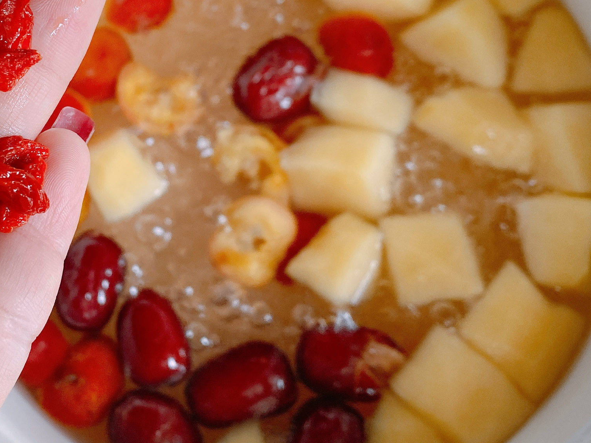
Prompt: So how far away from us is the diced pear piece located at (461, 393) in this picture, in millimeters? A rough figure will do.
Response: 194

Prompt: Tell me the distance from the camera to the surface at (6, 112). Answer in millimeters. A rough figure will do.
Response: 175

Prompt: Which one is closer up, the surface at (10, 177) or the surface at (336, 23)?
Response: surface at (10, 177)

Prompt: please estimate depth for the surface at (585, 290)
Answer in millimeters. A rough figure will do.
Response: 202

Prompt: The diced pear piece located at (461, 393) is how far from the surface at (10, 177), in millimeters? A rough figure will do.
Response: 90

